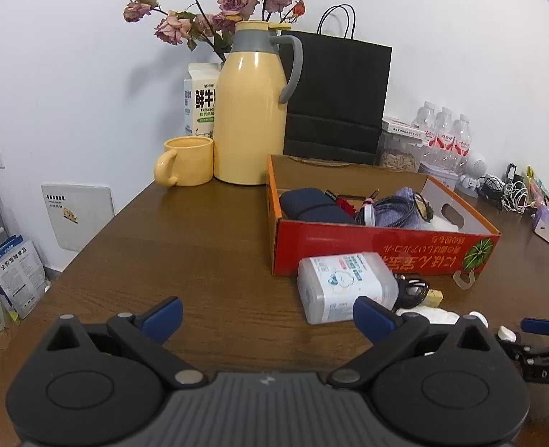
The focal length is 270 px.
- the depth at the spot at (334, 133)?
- ~58.4 centimetres.
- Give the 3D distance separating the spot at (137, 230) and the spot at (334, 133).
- ~46.2 centimetres.
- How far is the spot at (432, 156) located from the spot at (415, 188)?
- ~23.7 centimetres.
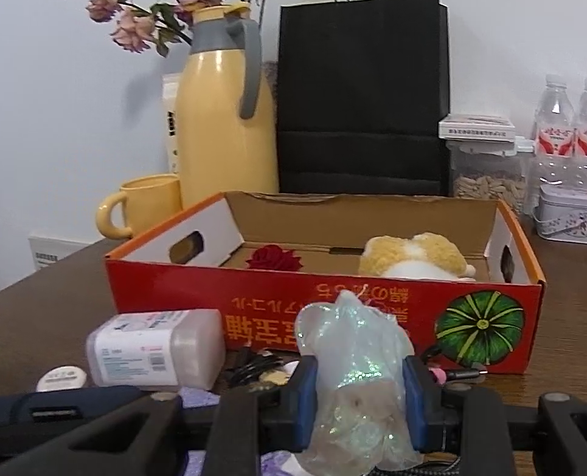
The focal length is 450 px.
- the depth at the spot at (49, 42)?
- ~102.5 centimetres.
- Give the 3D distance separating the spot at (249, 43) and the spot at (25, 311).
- ~39.8 centimetres.
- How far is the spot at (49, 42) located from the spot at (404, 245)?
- ~115.0 centimetres.
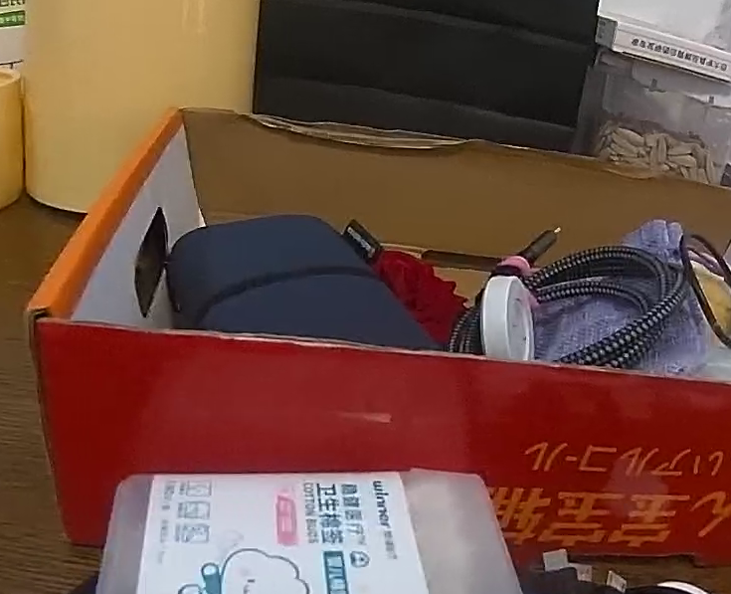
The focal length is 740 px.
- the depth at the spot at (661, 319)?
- ~23.4 centimetres.
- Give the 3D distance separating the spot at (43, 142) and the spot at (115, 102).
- ~5.6 centimetres.
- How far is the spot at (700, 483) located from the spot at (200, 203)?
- ~27.8 centimetres.
